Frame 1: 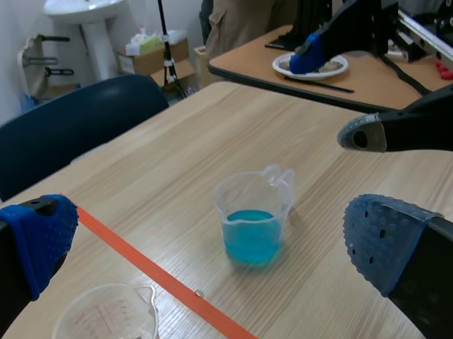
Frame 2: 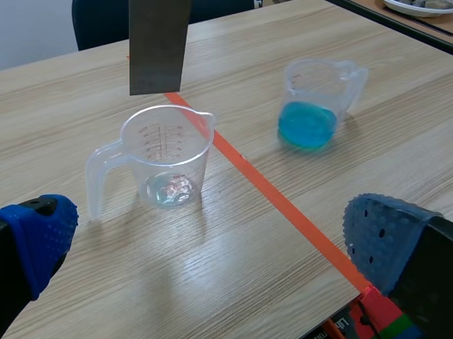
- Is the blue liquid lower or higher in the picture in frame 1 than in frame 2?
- lower
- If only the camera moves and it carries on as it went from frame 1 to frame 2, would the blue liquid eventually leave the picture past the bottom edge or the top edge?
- the top edge
